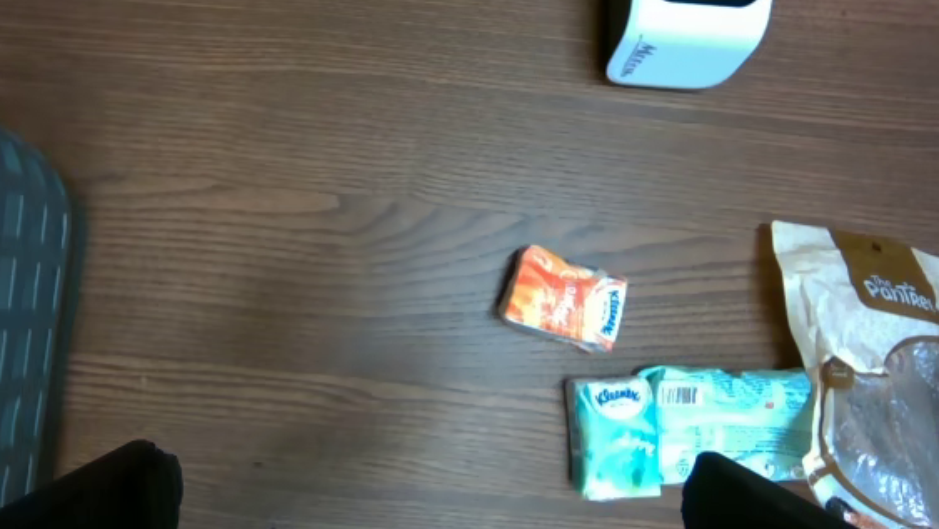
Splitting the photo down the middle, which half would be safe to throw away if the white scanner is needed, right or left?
left
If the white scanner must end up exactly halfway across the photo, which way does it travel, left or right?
left
